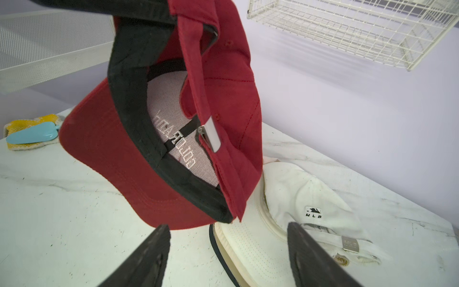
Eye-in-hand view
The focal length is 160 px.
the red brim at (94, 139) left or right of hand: left
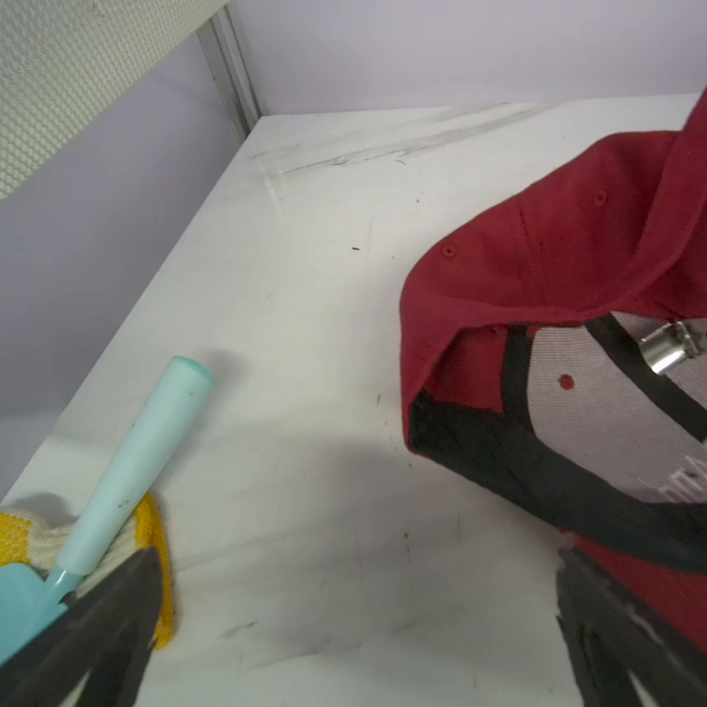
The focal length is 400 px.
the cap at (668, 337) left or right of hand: right
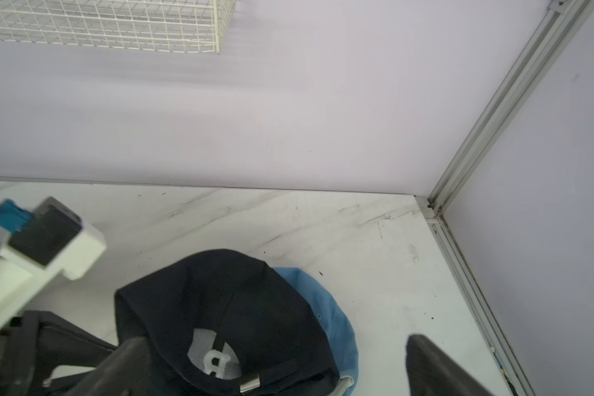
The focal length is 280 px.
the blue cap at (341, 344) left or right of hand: right
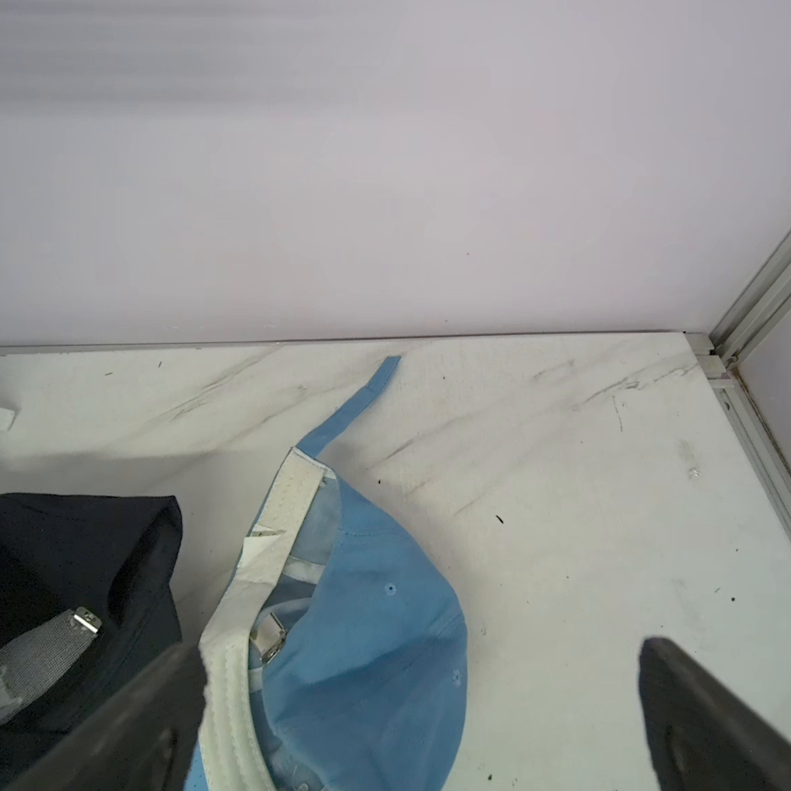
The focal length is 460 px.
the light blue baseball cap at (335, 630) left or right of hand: left
